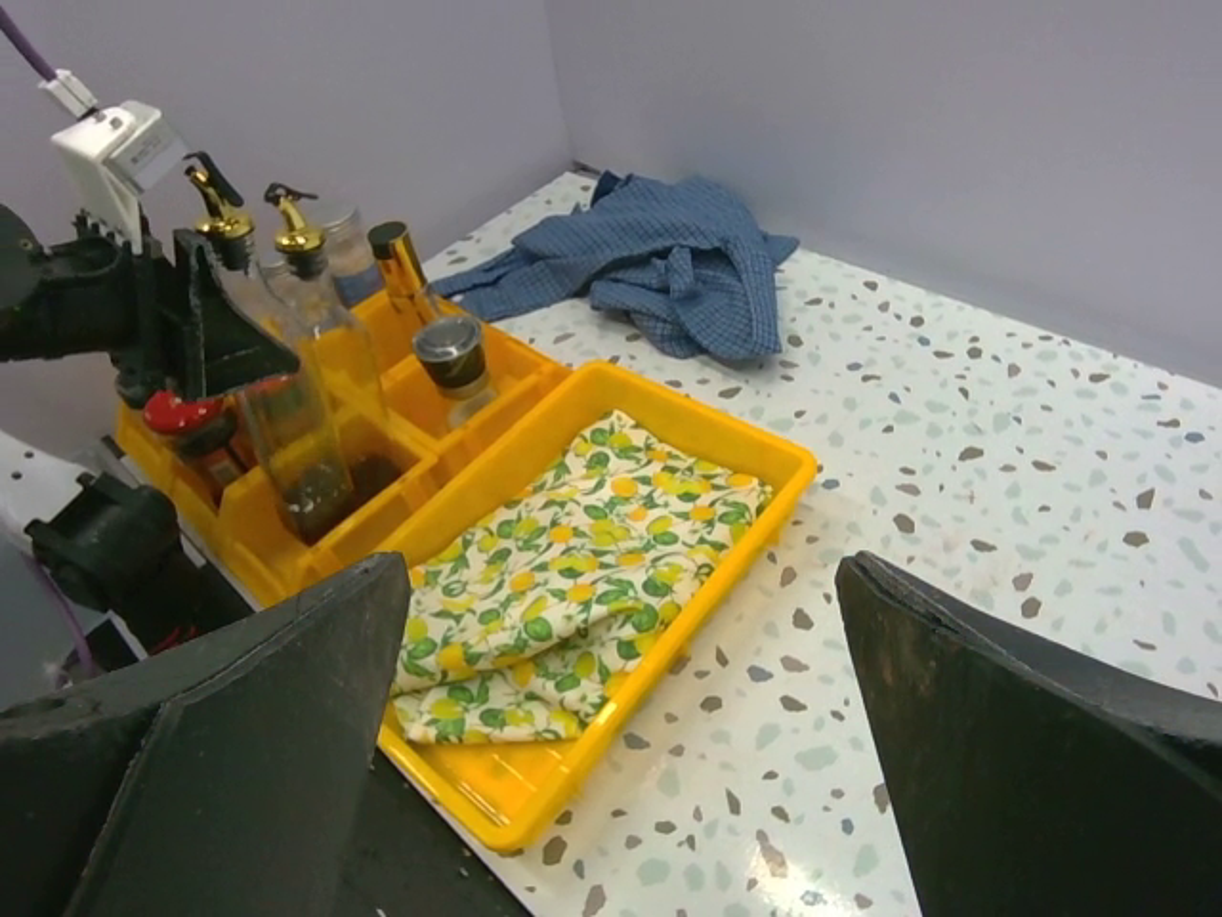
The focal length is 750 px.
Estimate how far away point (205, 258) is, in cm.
42.1
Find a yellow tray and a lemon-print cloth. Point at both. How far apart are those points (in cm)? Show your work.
Yellow tray: at (503, 791), depth: about 51.4 cm
Lemon-print cloth: at (545, 602), depth: about 54.5 cm
Offset in the image plane: about 12.7 cm
Depth offset = 54.5 - 51.4 = 3.1 cm
Distance = sqrt(offset in the image plane^2 + depth offset^2) = sqrt(12.7^2 + 3.1^2) = 13.1 cm
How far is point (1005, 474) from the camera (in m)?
0.642
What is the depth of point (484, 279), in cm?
92.6
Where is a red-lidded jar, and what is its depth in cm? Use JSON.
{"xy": [197, 428], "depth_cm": 63.3}
